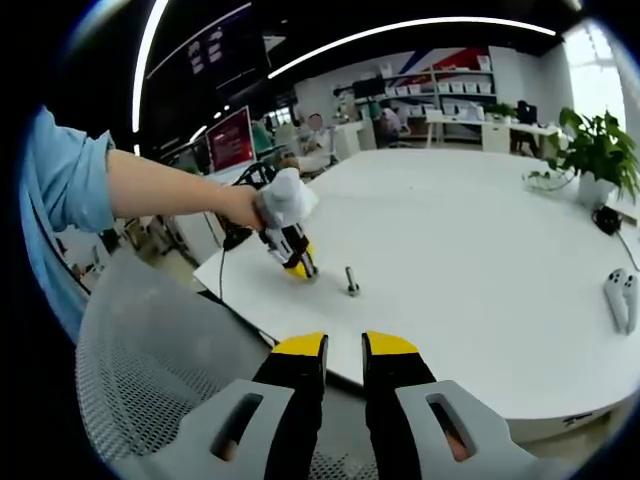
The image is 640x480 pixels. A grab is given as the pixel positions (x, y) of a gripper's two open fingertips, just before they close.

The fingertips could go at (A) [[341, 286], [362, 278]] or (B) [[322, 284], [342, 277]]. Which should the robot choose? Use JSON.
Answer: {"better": "A", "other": "misses"}

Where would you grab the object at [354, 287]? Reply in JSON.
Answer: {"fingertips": [[338, 278], [366, 284]]}

